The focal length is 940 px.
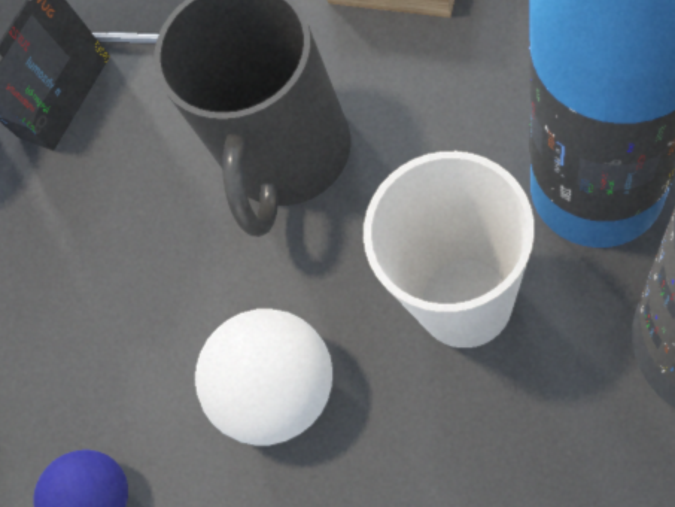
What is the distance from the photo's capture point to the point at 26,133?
574 millimetres

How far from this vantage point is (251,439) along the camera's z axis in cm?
46.4

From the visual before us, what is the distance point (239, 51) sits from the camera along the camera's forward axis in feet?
1.715

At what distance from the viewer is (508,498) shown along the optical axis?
471 millimetres

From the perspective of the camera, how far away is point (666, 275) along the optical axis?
362mm

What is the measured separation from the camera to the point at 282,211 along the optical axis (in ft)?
1.794

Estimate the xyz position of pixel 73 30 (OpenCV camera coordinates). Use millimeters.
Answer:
(-150, -128, 563)

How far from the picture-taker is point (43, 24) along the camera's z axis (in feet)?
1.767

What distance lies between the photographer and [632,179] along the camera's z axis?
1.370 ft

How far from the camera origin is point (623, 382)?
1.568 feet
